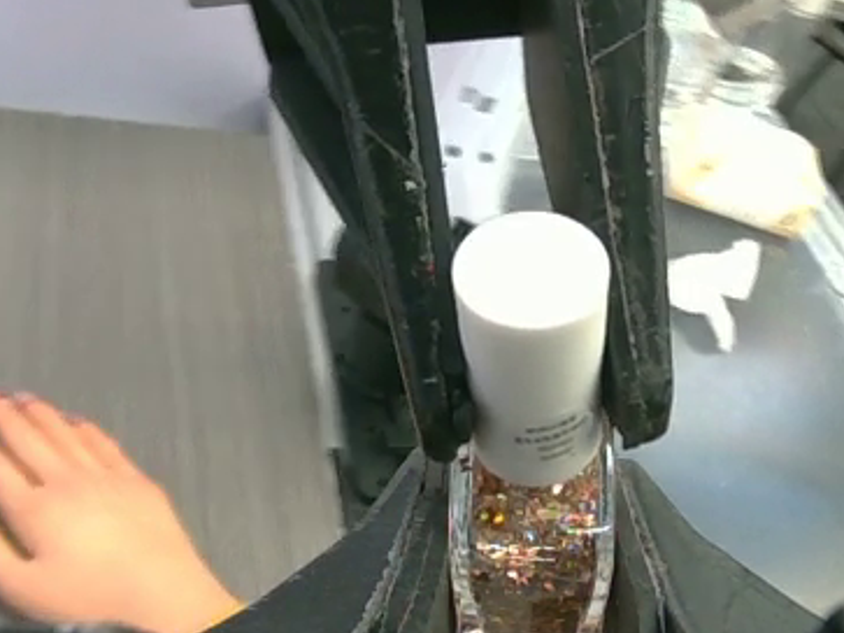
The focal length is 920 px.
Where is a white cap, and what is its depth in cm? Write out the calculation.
Position in the image: (528, 271)
Edges: (463, 349), (603, 349)
Span in pixels = 603 - 463 = 140 px
Actual span: about 1.4 cm
Distance = focal length * actual span / span in pixels = 920 * 1.4 / 140 = 9.2 cm
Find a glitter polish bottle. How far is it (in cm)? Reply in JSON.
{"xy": [533, 475], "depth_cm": 10.6}
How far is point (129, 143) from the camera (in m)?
0.672
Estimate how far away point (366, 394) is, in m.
0.575
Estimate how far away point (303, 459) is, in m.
0.542
